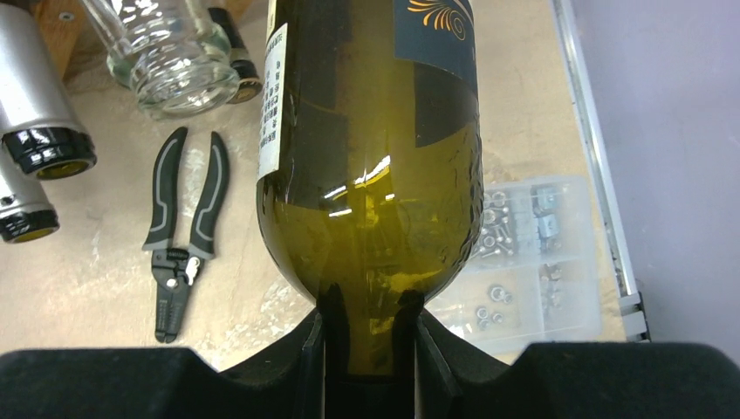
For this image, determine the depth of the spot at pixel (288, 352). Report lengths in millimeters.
87 millimeters
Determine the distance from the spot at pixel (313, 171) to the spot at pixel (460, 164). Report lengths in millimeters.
40 millimeters
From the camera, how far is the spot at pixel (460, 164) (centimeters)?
10.4 centimeters
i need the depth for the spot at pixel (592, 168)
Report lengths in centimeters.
36.3 centimeters
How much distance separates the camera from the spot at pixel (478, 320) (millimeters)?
336 millimeters
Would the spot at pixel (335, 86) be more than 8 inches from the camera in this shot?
No
